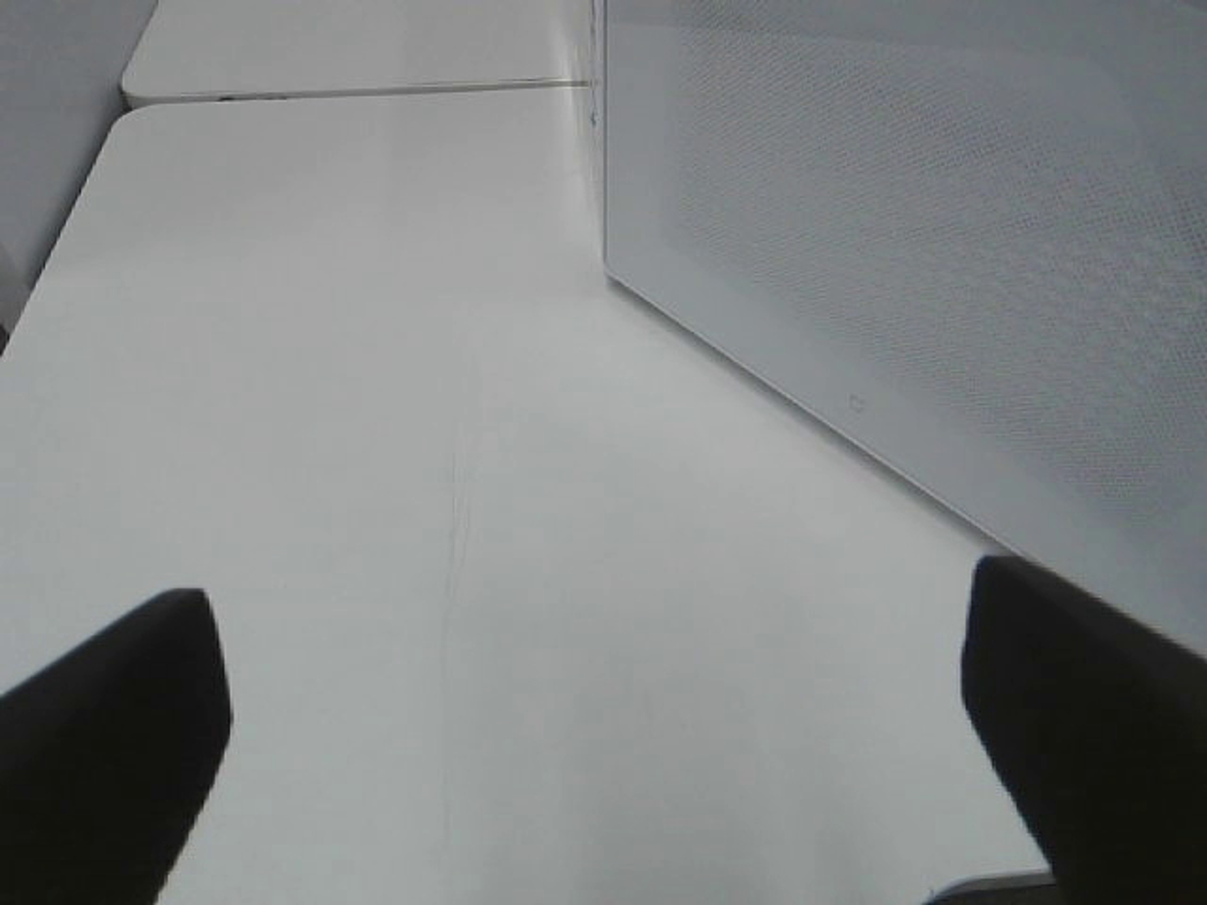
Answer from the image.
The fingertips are 10.0 inches off the table.
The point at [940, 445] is 1.7 inches above the table.
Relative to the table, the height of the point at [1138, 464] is 3.8 inches.
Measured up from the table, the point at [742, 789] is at 0.0 inches.
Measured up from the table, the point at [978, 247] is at 5.7 inches.
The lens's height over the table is 14.4 inches.
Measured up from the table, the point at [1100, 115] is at 8.2 inches.
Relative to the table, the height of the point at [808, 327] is 2.4 inches.
